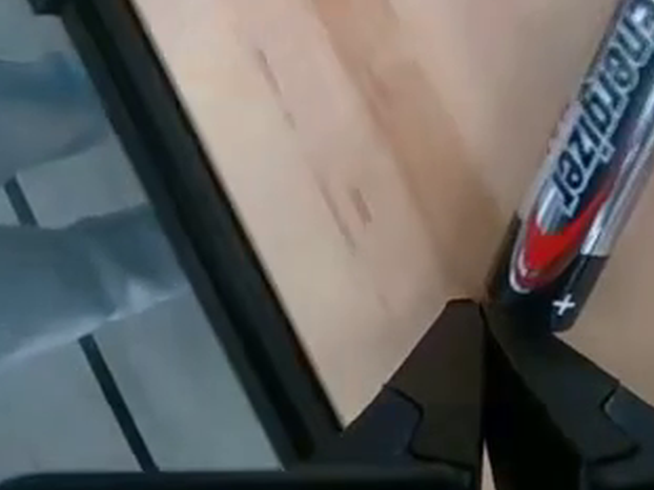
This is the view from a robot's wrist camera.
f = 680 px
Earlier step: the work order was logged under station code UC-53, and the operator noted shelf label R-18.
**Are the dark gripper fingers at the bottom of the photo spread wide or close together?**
Close together

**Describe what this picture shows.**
A close-up from above shows an Energizer battery on a light wooden surface beside dark gripper fingers, with a black edge and a grey floor to the left.

**How far is the loose silver battery seen at 612,148 from where the picture was taken? Report lengths in inches. Just the number.**
3.2

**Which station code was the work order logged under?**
The work order was logged under station code UC-53.

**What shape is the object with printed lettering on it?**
It is a cylinder.

